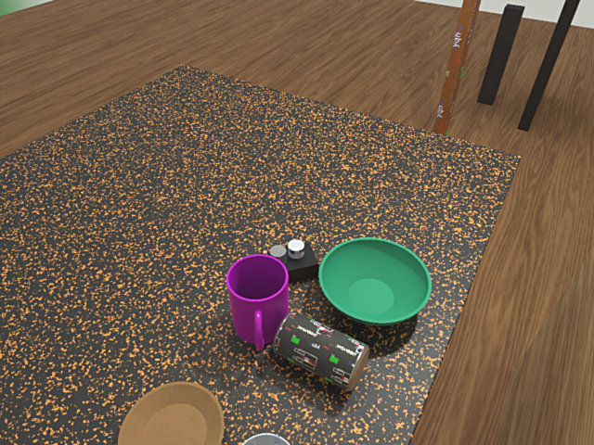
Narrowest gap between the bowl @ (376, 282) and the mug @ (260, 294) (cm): 5.2
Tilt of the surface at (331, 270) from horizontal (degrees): 50
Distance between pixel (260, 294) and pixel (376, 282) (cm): 19.7
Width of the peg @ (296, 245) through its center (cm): 2.7
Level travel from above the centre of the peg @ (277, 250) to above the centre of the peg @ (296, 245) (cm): 3.5
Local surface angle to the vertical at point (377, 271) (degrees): 55
